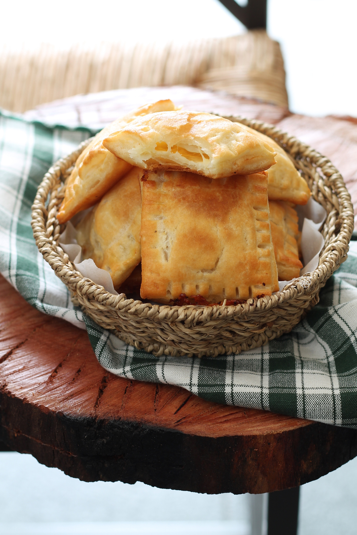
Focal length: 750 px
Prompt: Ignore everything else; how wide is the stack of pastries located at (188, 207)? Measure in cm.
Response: 15.7 cm.

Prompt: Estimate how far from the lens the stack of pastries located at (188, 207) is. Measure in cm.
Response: 49.5 cm.

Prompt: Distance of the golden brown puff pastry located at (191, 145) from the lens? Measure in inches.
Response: 19.0 in.

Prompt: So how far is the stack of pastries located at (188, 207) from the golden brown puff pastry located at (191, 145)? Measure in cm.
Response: 4.1 cm.

